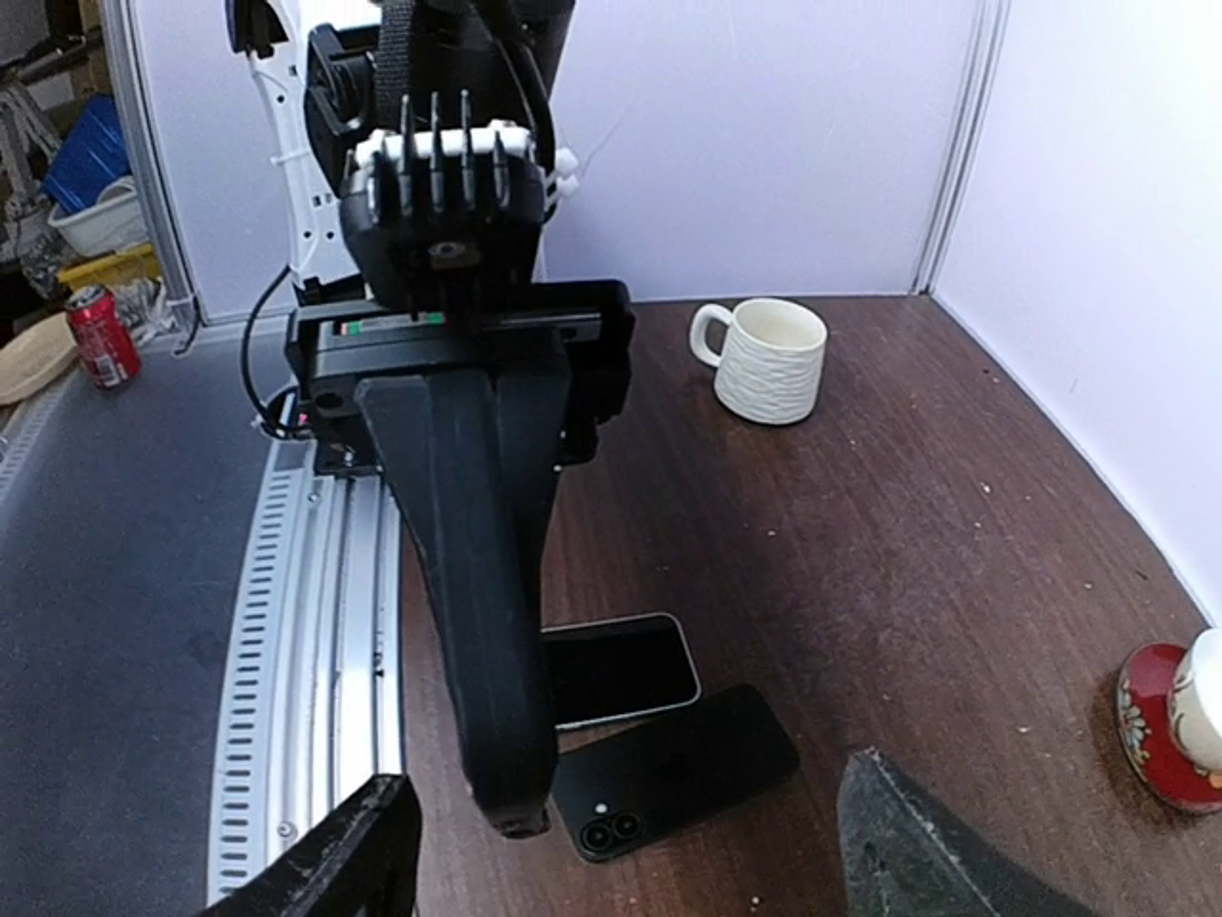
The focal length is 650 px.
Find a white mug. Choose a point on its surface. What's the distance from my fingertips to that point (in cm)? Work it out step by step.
Where the fingertips would meet: at (630, 801), depth ≈ 9.2 cm
White mug: at (768, 358), depth ≈ 55.8 cm
Ahead = object depth − fingertip depth = 55.8 − 9.2 = 46.6 cm
Right of the fingertips ≈ 12.9 cm
Down from the fingertips ≈ -13.9 cm
Straight-line distance = √(ahead² + right² + down²) = √(46.6² + 12.9² + (-13.9)²) = 50.3 cm
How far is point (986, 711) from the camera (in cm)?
38.5
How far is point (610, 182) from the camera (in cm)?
70.2
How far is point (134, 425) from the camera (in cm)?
55.1
